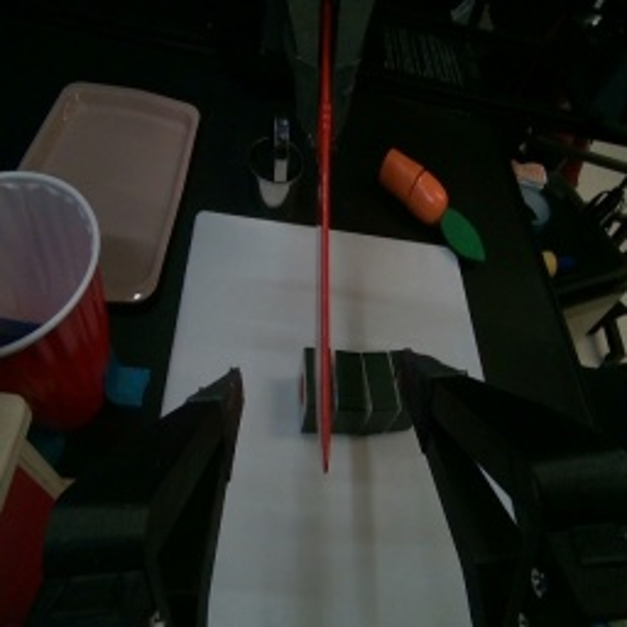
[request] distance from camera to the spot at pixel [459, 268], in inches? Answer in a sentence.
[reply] It's about 15.2 inches away.
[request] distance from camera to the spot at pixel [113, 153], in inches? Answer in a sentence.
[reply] It's about 15.4 inches away.
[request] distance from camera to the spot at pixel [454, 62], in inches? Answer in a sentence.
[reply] It's about 20.8 inches away.
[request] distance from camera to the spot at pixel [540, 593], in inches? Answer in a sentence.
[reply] It's about 3.2 inches away.
